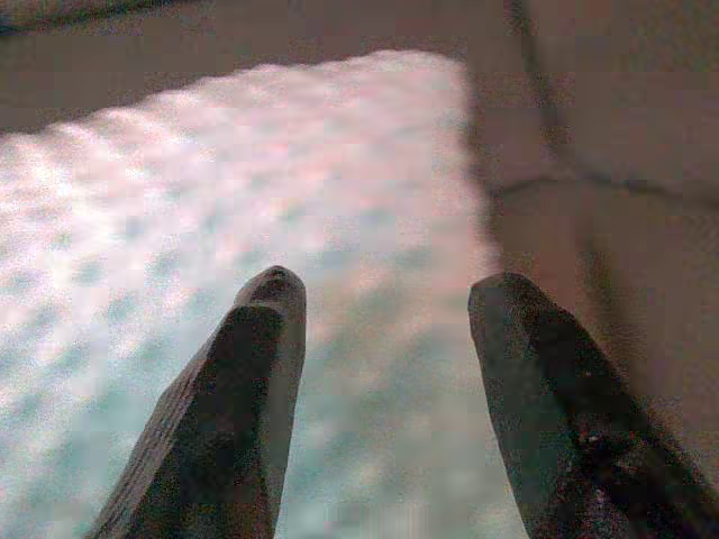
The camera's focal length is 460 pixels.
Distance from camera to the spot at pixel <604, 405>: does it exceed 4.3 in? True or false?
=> false
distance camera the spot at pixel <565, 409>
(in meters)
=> 0.061
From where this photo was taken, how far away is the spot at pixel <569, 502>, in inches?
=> 2.4
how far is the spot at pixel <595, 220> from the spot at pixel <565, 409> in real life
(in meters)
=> 0.234
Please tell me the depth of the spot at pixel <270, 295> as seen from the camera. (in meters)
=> 0.083
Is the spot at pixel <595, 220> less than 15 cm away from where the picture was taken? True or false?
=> false
